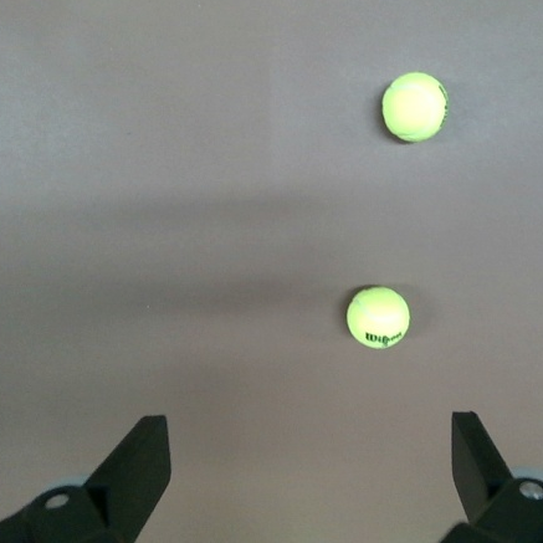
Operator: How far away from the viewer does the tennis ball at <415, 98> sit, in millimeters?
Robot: 464 mm
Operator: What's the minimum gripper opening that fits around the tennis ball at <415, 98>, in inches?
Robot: 2.5 in
